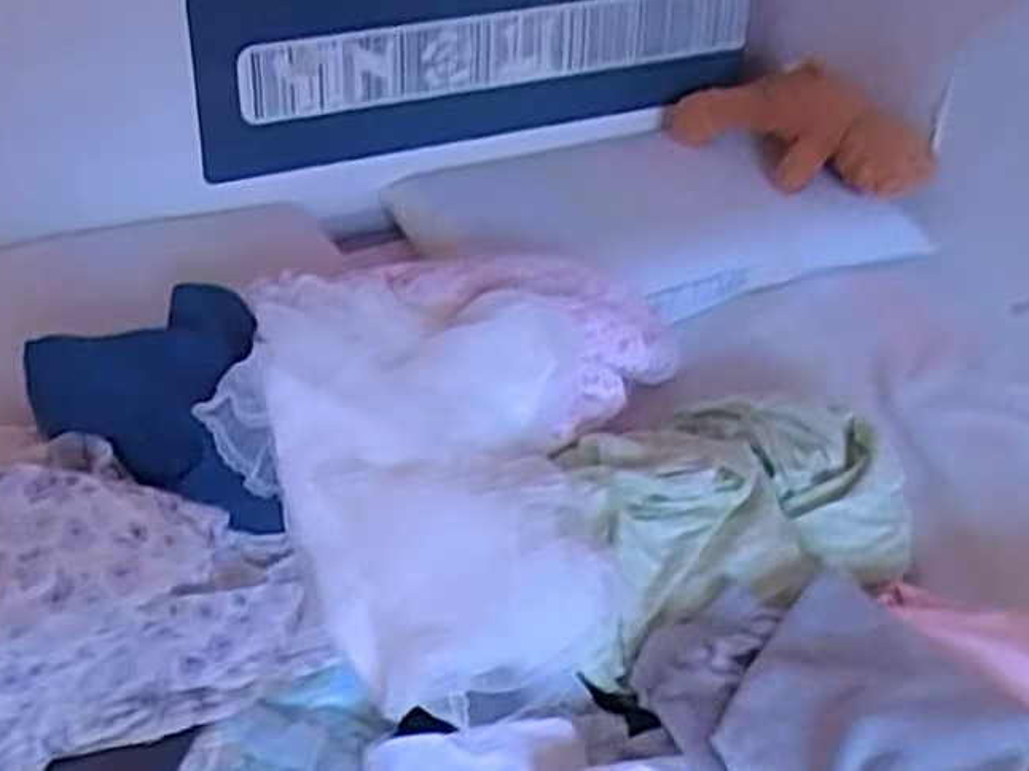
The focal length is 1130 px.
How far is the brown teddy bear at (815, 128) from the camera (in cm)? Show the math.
Endpoints: (699, 90), (910, 192)
True size: about 34.2 cm
Size in the image = sqrt((910 - 699)^2 + (192 - 90)^2) = 234 px
Distance = focal length * true size / size in the image = 1130 * 34.2 / 234 = 165.2 cm
